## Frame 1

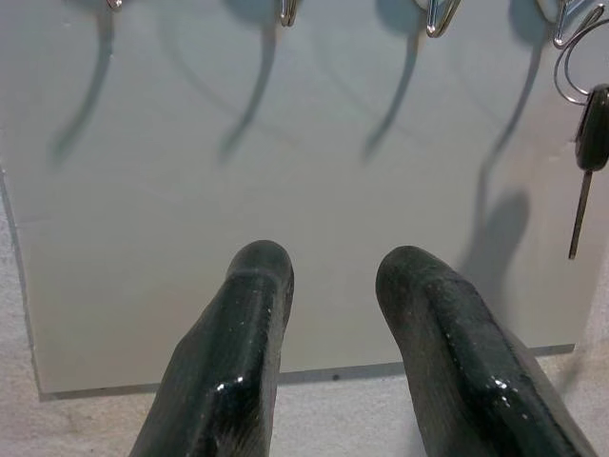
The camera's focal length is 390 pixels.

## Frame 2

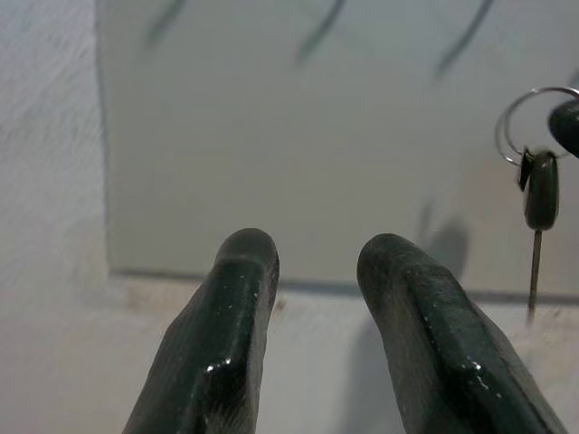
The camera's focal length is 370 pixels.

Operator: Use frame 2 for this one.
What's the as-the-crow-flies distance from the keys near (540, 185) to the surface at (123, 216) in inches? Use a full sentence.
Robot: The real-world distance between the keys near (540, 185) and the surface at (123, 216) is approximately 7.4 inches.
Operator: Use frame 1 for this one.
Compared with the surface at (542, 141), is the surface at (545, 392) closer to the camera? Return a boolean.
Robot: True
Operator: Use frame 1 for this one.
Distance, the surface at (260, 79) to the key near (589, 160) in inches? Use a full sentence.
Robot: From the surface at (260, 79) to the key near (589, 160) it is 5.5 inches.
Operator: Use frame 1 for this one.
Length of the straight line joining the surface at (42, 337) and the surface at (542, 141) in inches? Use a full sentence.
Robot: Taking depth into account, the surface at (42, 337) and the surface at (542, 141) are 10.2 inches apart.
